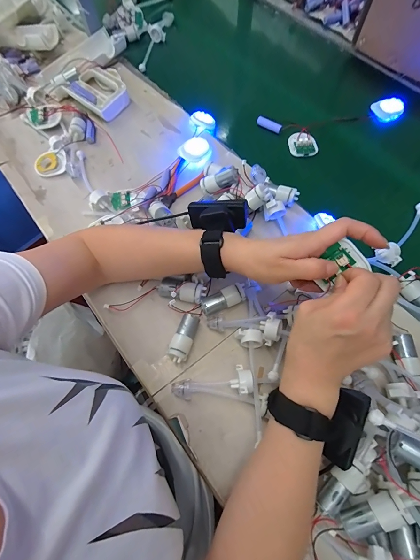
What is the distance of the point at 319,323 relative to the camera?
22.2 cm

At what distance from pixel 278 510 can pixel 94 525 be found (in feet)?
0.49

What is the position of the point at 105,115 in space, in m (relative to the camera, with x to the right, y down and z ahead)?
(-0.201, -0.312, 0.558)

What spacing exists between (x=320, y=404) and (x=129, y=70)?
72.1 cm

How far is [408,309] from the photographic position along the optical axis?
36.7cm

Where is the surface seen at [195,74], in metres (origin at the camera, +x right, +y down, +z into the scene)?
(-0.038, -0.551, 0.796)

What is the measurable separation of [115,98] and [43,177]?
0.21 m

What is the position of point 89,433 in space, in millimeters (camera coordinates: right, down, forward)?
(-98, 126, 212)

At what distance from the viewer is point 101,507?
186mm

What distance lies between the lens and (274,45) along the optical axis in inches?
37.76

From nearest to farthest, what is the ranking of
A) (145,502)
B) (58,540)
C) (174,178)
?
(58,540), (145,502), (174,178)

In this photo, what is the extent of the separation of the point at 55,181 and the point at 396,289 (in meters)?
0.53

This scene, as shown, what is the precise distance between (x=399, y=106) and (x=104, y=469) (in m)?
0.75

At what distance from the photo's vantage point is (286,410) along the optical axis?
233mm

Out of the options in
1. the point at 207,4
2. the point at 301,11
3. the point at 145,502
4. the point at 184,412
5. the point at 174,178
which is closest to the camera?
the point at 145,502

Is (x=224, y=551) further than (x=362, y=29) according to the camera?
No

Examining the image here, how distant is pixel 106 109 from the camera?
553mm

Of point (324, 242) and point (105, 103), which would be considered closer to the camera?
point (324, 242)

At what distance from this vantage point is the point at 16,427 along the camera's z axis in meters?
0.18

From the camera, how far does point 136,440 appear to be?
24.0 centimetres

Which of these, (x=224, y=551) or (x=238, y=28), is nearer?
(x=224, y=551)

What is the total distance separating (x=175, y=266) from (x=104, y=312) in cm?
12.7

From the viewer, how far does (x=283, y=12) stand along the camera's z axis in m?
0.77
